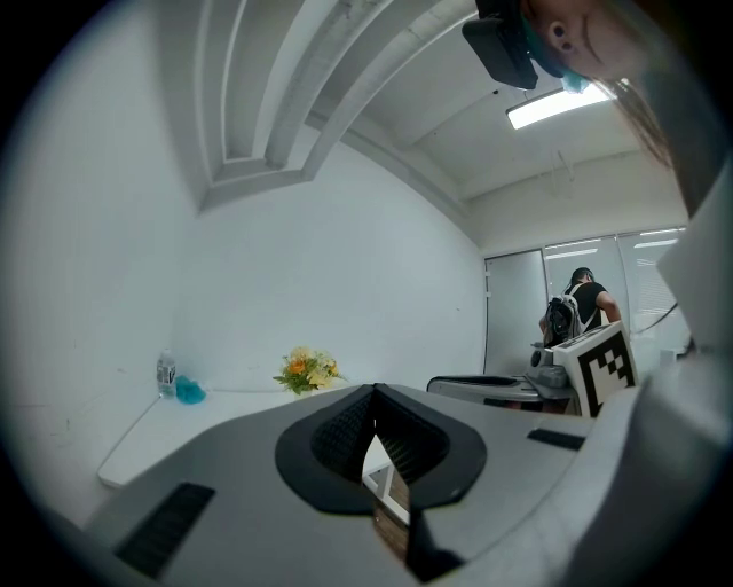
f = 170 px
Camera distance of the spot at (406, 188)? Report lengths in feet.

That's 4.9 feet.

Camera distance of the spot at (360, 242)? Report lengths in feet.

That's 3.7 feet.

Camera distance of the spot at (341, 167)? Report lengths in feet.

That's 3.6 feet.

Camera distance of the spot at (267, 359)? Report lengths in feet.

That's 2.4 feet.

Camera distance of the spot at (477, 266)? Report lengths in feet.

That's 7.3 feet.

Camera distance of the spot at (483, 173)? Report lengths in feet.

That's 7.0 feet.

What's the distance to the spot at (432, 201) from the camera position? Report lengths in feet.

Around 6.5 feet.

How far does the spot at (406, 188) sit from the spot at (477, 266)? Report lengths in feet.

5.0 feet

